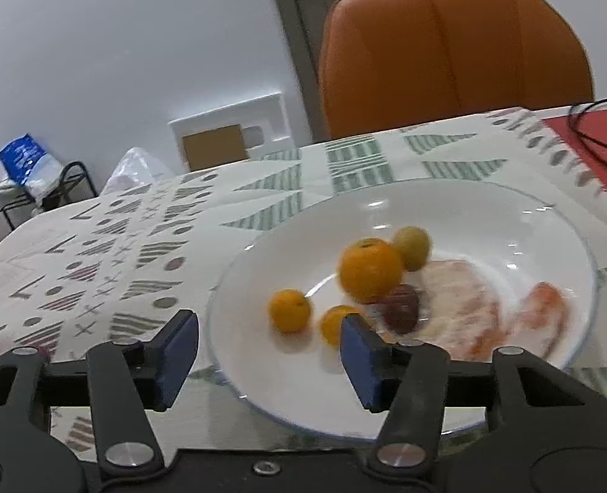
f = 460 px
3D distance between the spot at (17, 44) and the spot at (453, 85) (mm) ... 1798
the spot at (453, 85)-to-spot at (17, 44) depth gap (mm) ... 835
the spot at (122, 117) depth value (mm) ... 1745
